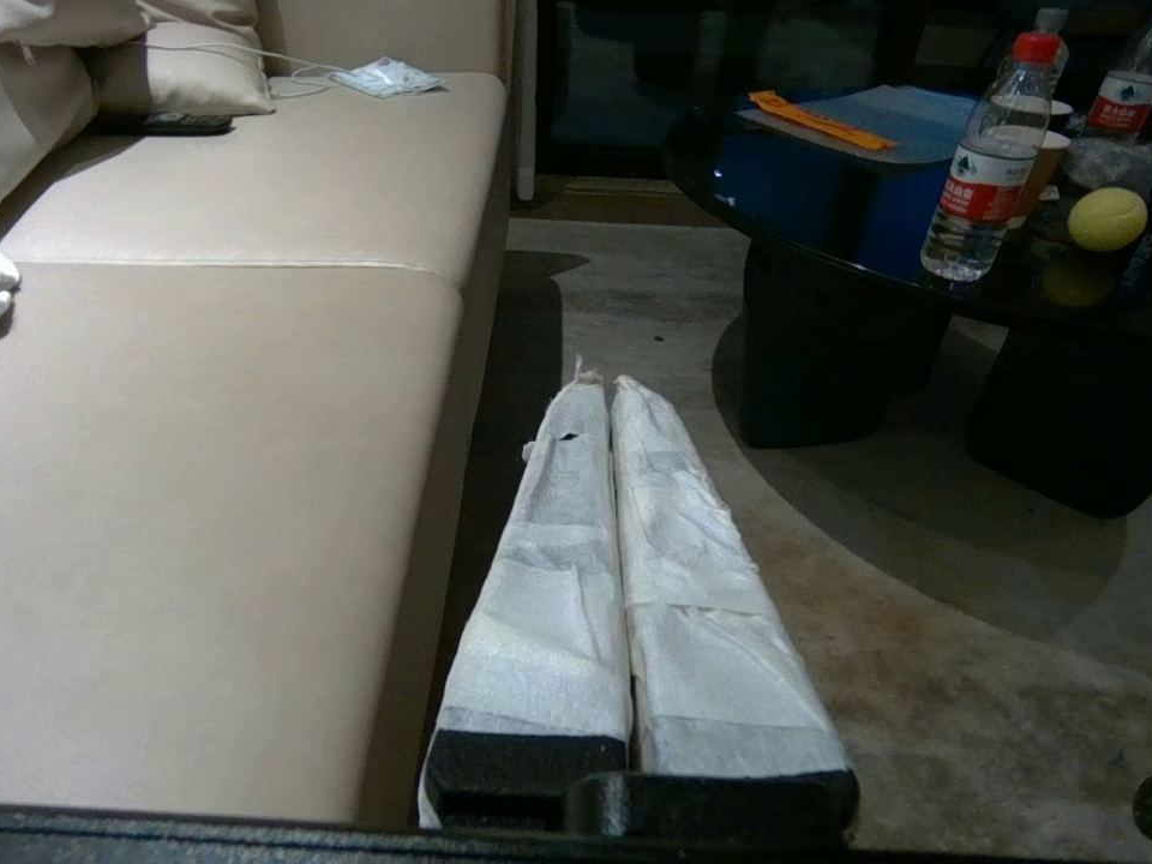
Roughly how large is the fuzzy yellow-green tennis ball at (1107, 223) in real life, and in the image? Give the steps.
Real size ≈ 6.4 cm
Opposite edges: (1107, 187), (1107, 251)
Apparent size = 251 - 187 = 64 px
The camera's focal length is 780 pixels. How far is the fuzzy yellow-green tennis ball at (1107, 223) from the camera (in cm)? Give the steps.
Distance from the camera = focal length · real size / apparent size = 780 · 6.4 / 64 = 78.0 cm
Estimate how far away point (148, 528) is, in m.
0.445
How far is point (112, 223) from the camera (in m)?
0.828
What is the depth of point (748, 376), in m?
1.164
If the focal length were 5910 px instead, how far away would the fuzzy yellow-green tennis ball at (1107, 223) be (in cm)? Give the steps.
Distance from the camera = focal length · real size / apparent size = 5910 · 6.4 / 64 = 591.0 cm
